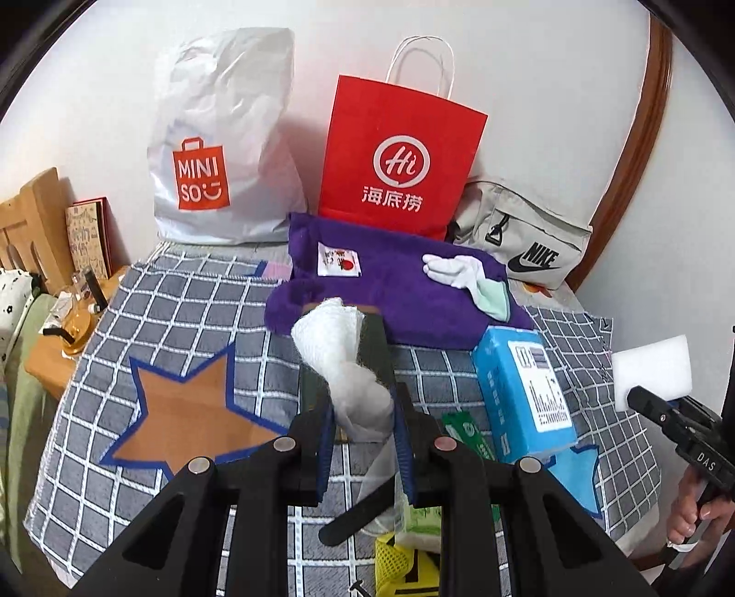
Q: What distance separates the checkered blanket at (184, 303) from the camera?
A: 30 centimeters
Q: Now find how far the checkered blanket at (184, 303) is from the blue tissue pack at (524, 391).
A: 40 centimeters
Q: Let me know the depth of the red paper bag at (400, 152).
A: 36 centimeters
